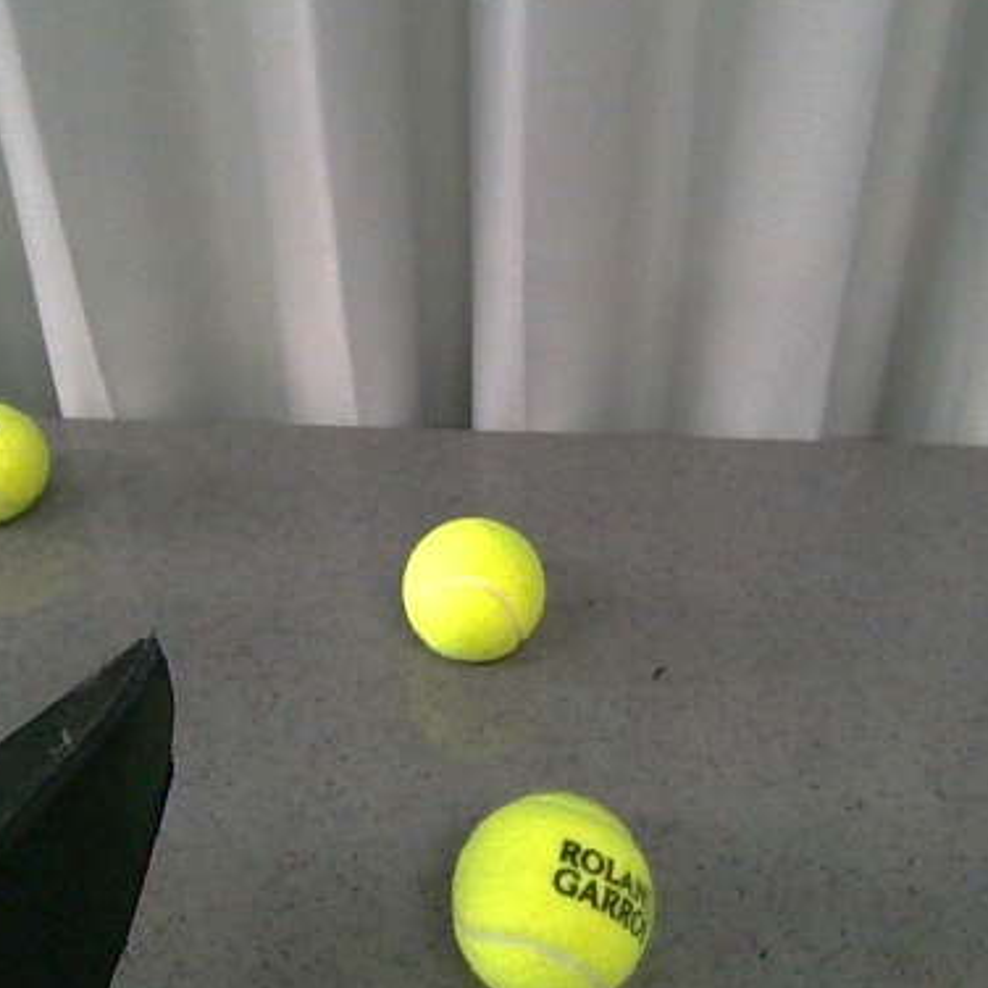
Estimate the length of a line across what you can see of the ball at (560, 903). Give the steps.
Actual size ≈ 6.7 cm
Edge pixels: (450, 903), (655, 903)
Apparent size = 655 - 450 = 205 px
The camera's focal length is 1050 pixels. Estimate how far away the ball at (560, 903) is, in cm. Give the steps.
Distance = focal length * actual size / apparent size = 1050 * 6.7 / 205 = 34.3 cm
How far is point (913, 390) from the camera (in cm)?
72.8
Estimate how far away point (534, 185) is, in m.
0.609
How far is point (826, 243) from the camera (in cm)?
62.6
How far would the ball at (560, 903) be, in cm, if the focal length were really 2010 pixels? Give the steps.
Distance = focal length * actual size / apparent size = 2010 * 6.7 / 205 = 65.7 cm
